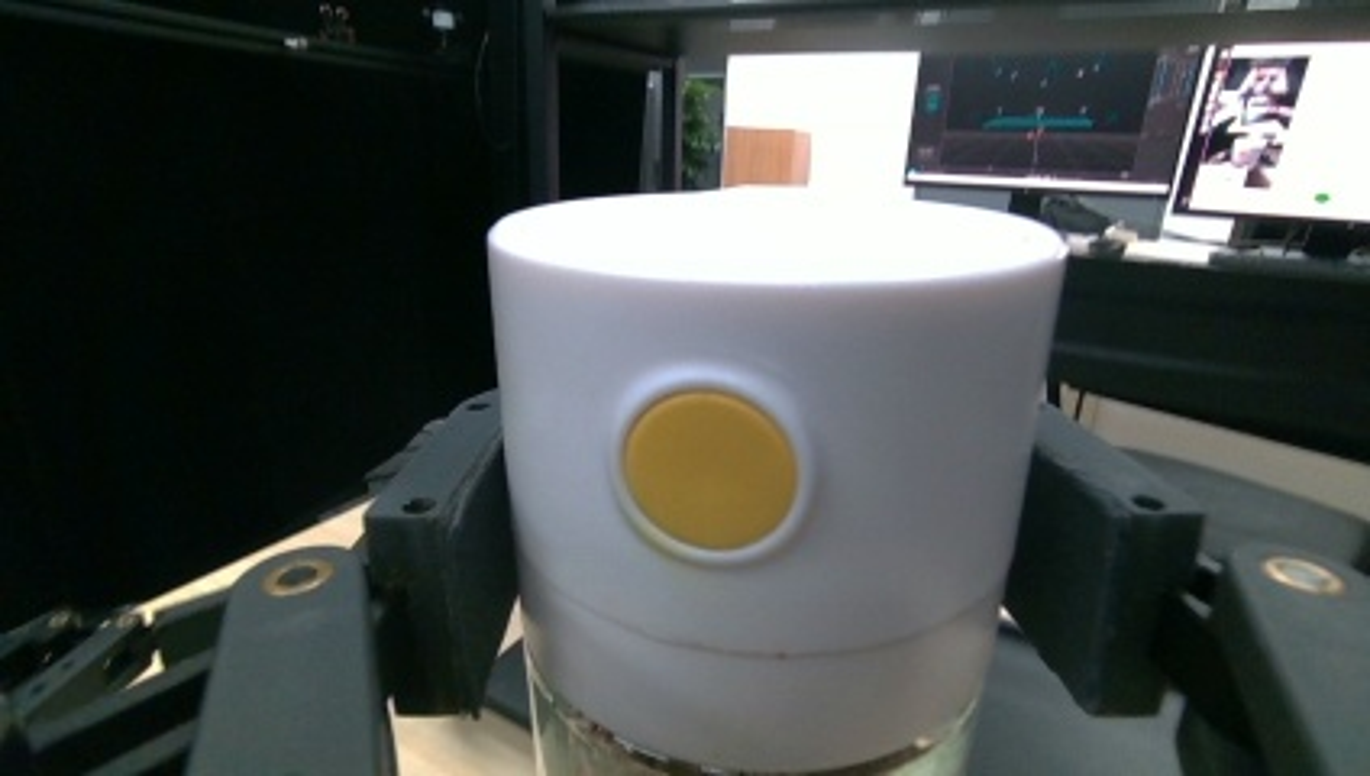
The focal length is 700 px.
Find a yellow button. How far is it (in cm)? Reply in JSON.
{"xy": [712, 463], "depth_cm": 5.8}
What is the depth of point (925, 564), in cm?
6.3
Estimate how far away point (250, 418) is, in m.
1.30
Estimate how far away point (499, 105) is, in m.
1.57
